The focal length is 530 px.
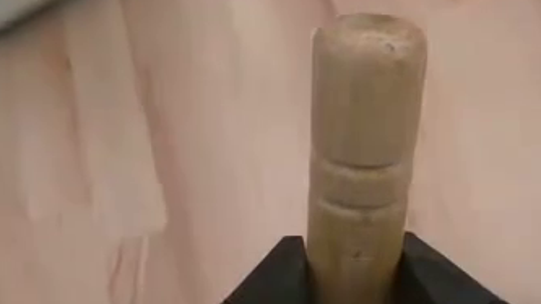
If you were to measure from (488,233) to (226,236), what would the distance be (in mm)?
147

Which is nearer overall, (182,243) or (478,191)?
(478,191)

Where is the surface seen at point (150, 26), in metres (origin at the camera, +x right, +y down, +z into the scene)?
(-0.083, -0.086, 0.370)

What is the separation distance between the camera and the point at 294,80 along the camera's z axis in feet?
1.085

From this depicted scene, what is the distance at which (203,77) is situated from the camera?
0.347 metres

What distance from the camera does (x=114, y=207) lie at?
0.334 m

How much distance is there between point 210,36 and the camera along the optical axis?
0.356 m

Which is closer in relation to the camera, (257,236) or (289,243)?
(289,243)

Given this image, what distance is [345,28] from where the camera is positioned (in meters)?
0.077

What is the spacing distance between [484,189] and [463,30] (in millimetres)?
99

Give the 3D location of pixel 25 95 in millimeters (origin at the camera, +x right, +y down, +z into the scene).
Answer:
(-172, -40, 378)

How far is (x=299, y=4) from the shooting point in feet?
1.138

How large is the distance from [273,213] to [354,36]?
0.239m

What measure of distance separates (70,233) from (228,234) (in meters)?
0.104

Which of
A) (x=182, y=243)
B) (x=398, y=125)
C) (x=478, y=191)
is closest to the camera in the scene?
(x=398, y=125)

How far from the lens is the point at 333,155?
8.2cm

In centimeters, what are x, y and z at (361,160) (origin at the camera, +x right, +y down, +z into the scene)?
(1.4, 0.1, 8.1)

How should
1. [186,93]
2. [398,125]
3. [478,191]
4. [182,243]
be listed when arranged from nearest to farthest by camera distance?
[398,125] → [478,191] → [182,243] → [186,93]

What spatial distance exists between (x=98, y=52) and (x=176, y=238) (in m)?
0.148

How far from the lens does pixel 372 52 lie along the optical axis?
0.243ft

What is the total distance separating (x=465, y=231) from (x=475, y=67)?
3.85 inches

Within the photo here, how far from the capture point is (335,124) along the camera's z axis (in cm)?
8.1

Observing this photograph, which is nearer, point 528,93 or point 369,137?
point 369,137
